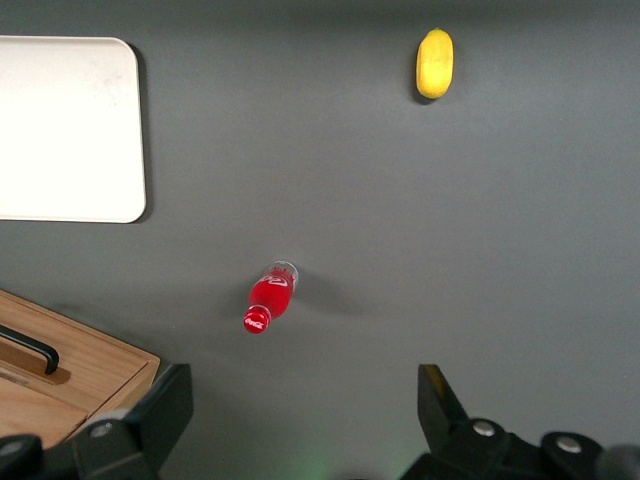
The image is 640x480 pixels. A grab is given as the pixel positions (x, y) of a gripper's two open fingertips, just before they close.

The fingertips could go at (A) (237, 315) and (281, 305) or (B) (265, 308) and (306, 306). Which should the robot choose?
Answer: A

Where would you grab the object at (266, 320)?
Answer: [[241, 303], [279, 322]]

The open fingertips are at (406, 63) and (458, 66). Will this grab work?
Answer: Yes

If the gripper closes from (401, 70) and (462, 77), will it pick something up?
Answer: Yes

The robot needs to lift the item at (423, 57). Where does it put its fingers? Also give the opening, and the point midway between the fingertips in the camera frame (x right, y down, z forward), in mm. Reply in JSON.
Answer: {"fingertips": [[409, 65], [456, 66]], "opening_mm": 66, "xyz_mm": [151, -245, 537]}

